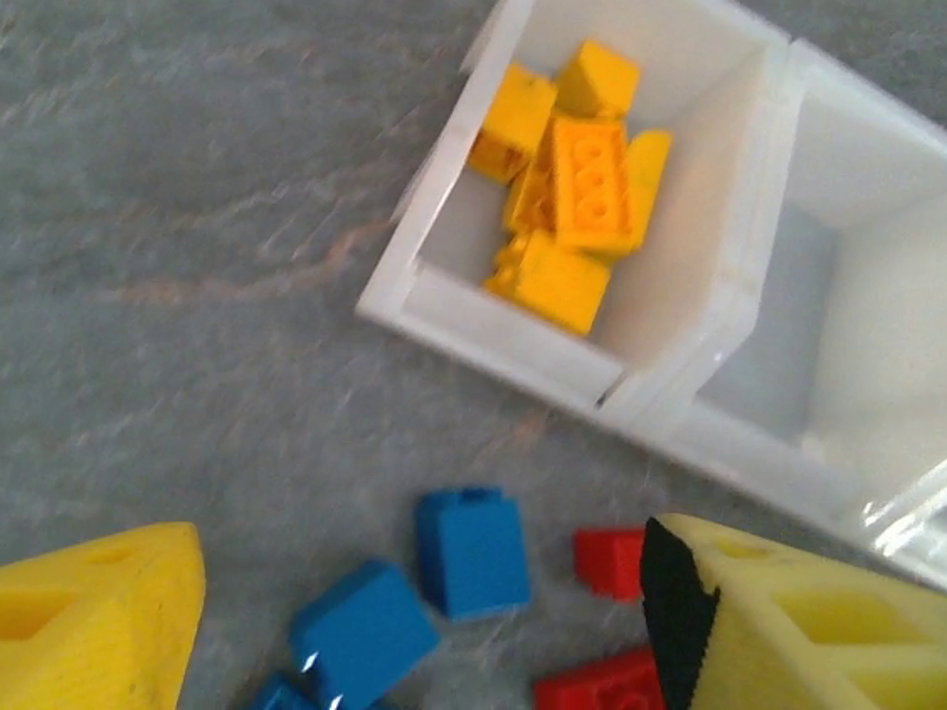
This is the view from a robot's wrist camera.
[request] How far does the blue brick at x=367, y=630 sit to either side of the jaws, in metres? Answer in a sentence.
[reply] Relative to the jaws, the side-to-side position of the blue brick at x=367, y=630 is 0.016 m to the left.
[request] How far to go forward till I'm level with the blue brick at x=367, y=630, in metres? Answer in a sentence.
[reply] Counting only the direction the gripper points, the blue brick at x=367, y=630 is ahead of the jaw tips by 0.083 m.
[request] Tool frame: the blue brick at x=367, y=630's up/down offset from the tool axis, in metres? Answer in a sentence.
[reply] The vertical component of the blue brick at x=367, y=630's offset from the gripper axis, in the wrist image, is 0.123 m down.
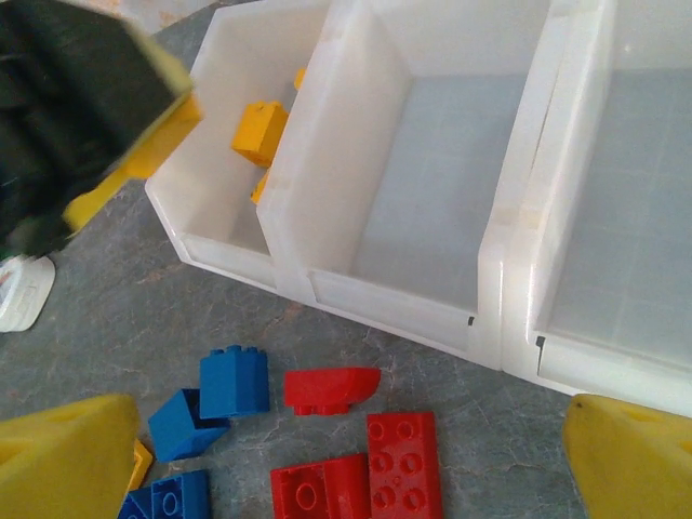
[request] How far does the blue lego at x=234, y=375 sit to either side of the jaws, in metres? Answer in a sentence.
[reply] Relative to the jaws, the side-to-side position of the blue lego at x=234, y=375 is 0.073 m to the left.
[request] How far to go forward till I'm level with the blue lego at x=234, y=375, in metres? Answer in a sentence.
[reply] Counting only the direction the gripper points, the blue lego at x=234, y=375 is ahead of the jaw tips by 0.136 m.
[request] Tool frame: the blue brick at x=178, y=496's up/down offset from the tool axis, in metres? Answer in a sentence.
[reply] The vertical component of the blue brick at x=178, y=496's offset from the gripper axis, in the wrist image, is 0.191 m down.
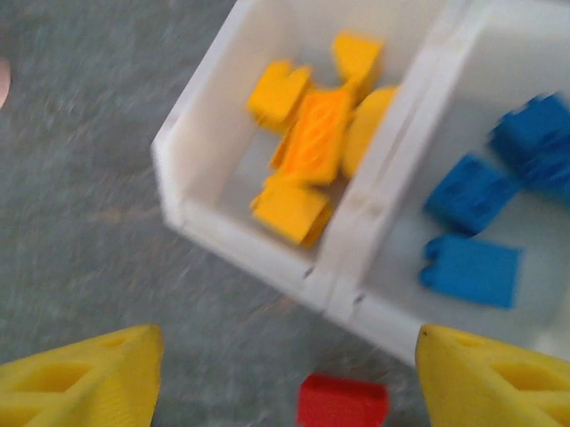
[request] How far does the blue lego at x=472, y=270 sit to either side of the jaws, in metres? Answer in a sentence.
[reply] Relative to the jaws, the side-to-side position of the blue lego at x=472, y=270 is 0.095 m to the right.
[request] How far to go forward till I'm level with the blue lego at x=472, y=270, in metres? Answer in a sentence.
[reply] Counting only the direction the gripper points, the blue lego at x=472, y=270 is ahead of the jaw tips by 0.079 m.
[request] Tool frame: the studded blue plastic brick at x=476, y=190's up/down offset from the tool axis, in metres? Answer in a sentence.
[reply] The vertical component of the studded blue plastic brick at x=476, y=190's offset from the gripper axis, in the wrist image, is 0.003 m up.
